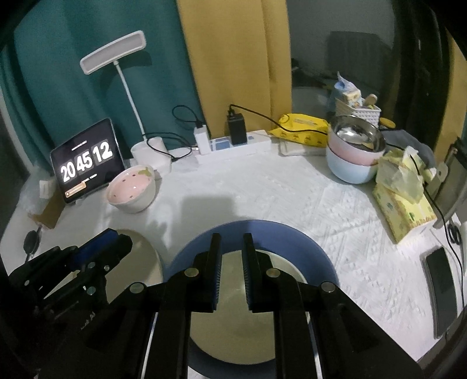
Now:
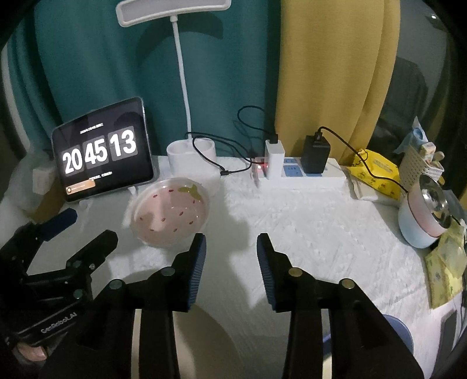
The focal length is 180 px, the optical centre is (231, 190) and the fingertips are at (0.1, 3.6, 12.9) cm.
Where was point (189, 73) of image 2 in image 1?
[135, 94]
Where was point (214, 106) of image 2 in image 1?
[157, 113]
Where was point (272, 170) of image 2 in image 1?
[201, 147]
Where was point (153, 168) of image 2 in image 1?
[124, 165]
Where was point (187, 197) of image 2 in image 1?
[144, 177]
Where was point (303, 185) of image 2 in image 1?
[233, 154]
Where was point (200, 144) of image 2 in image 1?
[152, 142]
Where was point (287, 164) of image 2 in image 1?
[219, 142]
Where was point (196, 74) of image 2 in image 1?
[140, 93]
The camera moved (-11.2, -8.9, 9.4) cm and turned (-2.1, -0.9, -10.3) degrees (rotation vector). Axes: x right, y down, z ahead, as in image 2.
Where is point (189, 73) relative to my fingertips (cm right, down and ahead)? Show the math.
Match in image 1: (135, 94)
Lens distortion: too large to triangulate
Depth ≈ 24.8 cm
Right of the camera ≈ -6.9 cm
Down from the camera ≈ -19.4 cm
From the fingertips = (right, down, depth) - fingertips = (-6.9, -19.4, 24.8) - (0.1, 3.6, 12.9) = (-7.0, -23.0, 11.9) cm
Is that point where the fingertips would close? no
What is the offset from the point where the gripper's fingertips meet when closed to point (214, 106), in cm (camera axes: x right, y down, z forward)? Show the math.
Match in image 1: (157, 113)
Lens distortion: too large to triangulate
Depth ≈ 30.9 cm
Right of the camera ≈ -3.1 cm
Down from the camera ≈ -15.5 cm
From the fingertips = (right, down, depth) - fingertips = (-3.1, -15.5, 30.9) - (0.1, 3.6, 12.9) = (-3.2, -19.1, 18.0) cm
Is that point where the fingertips would close? no
